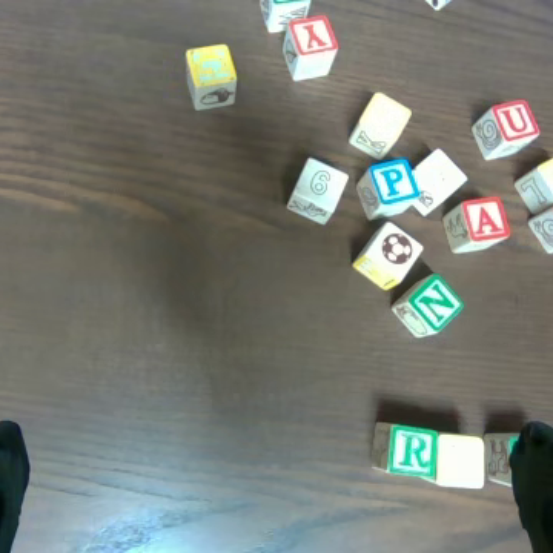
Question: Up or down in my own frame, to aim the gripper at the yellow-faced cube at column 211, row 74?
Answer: To aim directly at the yellow-faced cube at column 211, row 74, the end effector must shift, in its own frame, up.

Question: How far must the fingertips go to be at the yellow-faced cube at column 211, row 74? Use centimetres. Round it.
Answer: That's about 30 centimetres.

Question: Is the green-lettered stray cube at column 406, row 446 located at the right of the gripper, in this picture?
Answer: Yes

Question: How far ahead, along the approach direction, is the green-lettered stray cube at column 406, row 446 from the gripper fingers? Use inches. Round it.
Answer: Something like 6 inches.

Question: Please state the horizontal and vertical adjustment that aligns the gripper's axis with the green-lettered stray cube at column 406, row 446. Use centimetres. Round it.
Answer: Move the gripper 9 centimetres to the right and 15 centimetres down.

